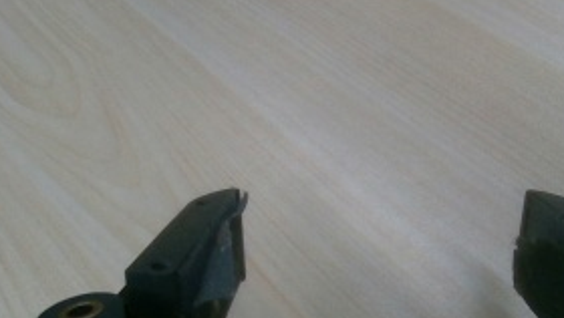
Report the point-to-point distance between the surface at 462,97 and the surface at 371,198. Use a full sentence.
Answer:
The estimated distance from the surface at 371,198 to the surface at 462,97 is 50 millimeters.
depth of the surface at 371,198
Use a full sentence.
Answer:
The depth of the surface at 371,198 is 136 millimeters.
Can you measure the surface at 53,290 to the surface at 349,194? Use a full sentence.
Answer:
The 3D distance between the surface at 53,290 and the surface at 349,194 comes to 97 millimeters.
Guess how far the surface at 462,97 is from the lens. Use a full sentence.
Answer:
Relative to the camera, the surface at 462,97 sits at a depth of 148 millimeters.
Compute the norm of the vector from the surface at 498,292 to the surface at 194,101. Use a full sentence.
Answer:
A straight line from the surface at 498,292 to the surface at 194,101 would be 124 millimeters long.
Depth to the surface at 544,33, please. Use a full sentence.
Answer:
The estimated depth of the surface at 544,33 from the camera is 154 millimeters.
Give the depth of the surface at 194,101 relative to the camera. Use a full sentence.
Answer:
From the lens, the surface at 194,101 is about 171 millimeters away.
